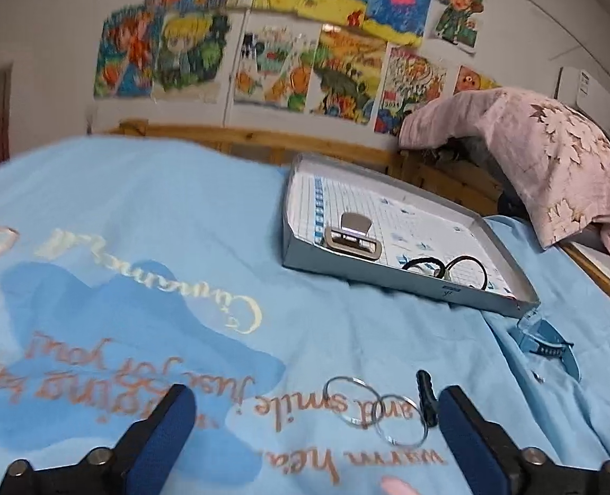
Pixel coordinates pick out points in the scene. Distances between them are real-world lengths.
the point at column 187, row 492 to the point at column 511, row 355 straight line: 31.8 cm.
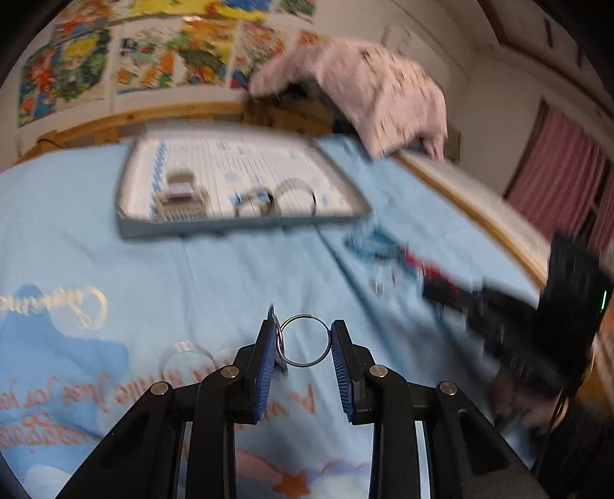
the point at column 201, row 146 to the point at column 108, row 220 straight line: 21.8 cm.
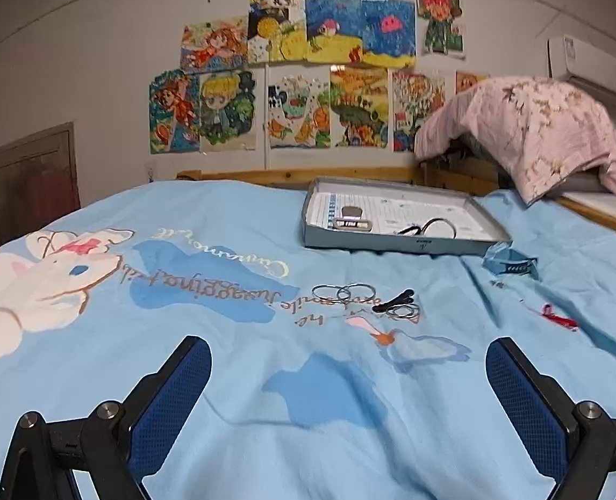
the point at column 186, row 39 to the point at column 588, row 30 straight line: 229.7 cm.
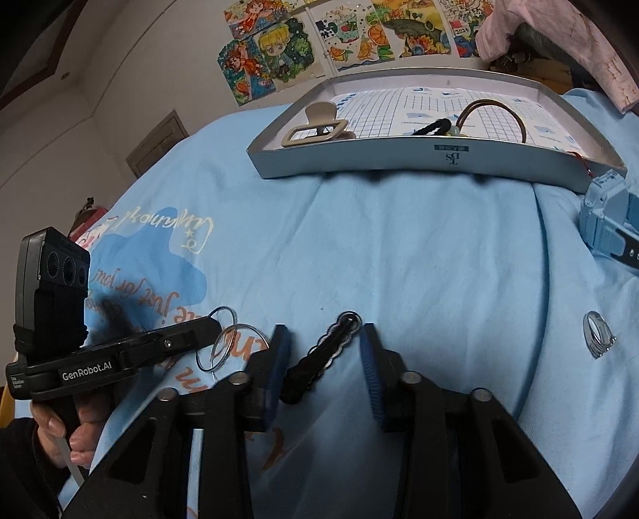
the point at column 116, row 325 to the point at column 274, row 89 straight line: 122.8 cm.
